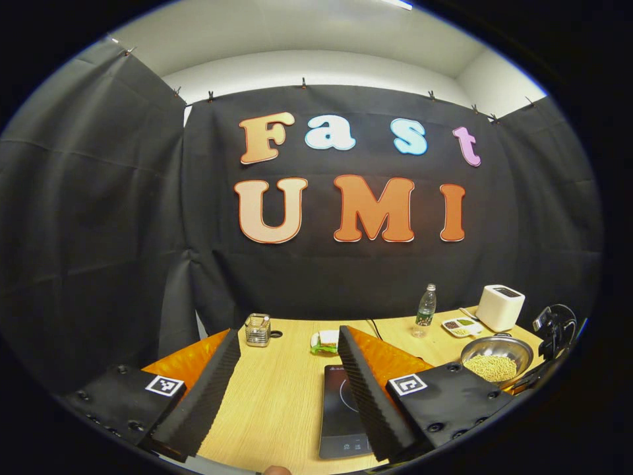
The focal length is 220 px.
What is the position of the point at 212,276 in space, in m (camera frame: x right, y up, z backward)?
(-0.519, -0.223, -0.953)

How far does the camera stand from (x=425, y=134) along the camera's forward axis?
2.920 feet

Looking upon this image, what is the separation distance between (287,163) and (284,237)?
396 mm

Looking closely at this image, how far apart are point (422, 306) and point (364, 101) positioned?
114.5cm

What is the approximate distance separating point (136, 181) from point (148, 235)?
26.4 centimetres

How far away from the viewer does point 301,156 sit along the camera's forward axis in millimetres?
919

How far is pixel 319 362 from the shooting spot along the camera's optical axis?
0.523 metres

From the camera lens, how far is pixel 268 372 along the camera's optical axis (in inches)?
17.88

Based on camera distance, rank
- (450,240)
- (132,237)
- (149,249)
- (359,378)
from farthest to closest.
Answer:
(450,240) > (149,249) > (132,237) > (359,378)

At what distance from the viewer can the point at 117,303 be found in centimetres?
44.0

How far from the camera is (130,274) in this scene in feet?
1.759

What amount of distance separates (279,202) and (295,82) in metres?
0.917

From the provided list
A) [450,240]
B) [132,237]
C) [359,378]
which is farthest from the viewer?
[450,240]

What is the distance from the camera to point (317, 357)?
1.801 feet

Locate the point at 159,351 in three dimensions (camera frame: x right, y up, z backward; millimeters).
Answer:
(-638, -555, -577)

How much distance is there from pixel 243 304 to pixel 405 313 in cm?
79.0

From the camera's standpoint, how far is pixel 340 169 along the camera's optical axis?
2.981 feet

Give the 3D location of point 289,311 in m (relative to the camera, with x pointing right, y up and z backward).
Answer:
(-0.115, -0.390, -0.913)

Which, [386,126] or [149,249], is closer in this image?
[149,249]

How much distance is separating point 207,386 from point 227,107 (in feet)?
4.489

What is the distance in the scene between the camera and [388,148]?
89.9cm

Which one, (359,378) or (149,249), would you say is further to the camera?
(149,249)
